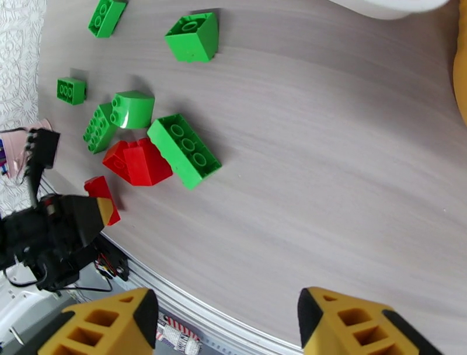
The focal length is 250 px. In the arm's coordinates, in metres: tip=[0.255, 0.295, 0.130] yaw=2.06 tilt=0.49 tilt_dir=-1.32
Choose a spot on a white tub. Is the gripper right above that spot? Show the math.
White tub: at (378, 9)
Spot straight below the gripper: (304, 193)
Error right in the image ≈ 0.053 m
Error up in the image ≈ 0.145 m
Image right, in the arm's axes = (cos(yaw), sin(yaw)) = (cos(2.06), sin(2.06)) = (-0.470, 0.883)
Image up, in the arm's axes = (-sin(yaw), cos(yaw)) = (-0.883, -0.470)
Move = error right × image right + error up × image up = 0.053 × (-0.470, 0.883) + 0.145 × (-0.883, -0.470) = (-0.153, -0.021) m
Target = tip + move = (0.255, 0.295) + (-0.153, -0.021) = (0.102, 0.274) m
Length of the move = √((-0.153)² + (-0.021)²) = 0.154 m
Lined up (within 0.02 m)? 0.154 ≥ 0.02, so no
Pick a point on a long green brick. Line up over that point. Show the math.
Long green brick: at (177, 142)
Spot straight below the gripper: (304, 193)
Error right in the image ≈ -0.103 m
Error up in the image ≈ 0.036 m
Image right, in the arm's axes = (cos(yaw), sin(yaw)) = (cos(2.06), sin(2.06)) = (-0.470, 0.883)
Image up, in the arm's axes = (-sin(yaw), cos(yaw)) = (-0.883, -0.470)
Move = error right × image right + error up × image up = -0.103 × (-0.470, 0.883) + 0.036 × (-0.883, -0.470) = (0.017, -0.108) m
Target = tip + move = (0.255, 0.295) + (0.017, -0.108) = (0.272, 0.187) m
Length of the move = √(0.017² + (-0.108)²) = 0.109 m
Lined up already (within 0.02 m)? 0.109 ≥ 0.02, so no
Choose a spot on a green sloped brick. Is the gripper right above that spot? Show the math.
Green sloped brick: at (99, 132)
Spot straight below the gripper: (304, 193)
Error right in the image ≈ -0.223 m
Error up in the image ≈ 0.041 m
Image right, in the arm's axes = (cos(yaw), sin(yaw)) = (cos(2.06), sin(2.06)) = (-0.470, 0.883)
Image up, in the arm's axes = (-sin(yaw), cos(yaw)) = (-0.883, -0.470)
Move = error right × image right + error up × image up = -0.223 × (-0.470, 0.883) + 0.041 × (-0.883, -0.470) = (0.069, -0.216) m
Target = tip + move = (0.255, 0.295) + (0.069, -0.216) = (0.324, 0.079) m
Length of the move = √(0.069² + (-0.216)²) = 0.227 m
Lined up (within 0.02 m)? 0.227 ≥ 0.02, so no
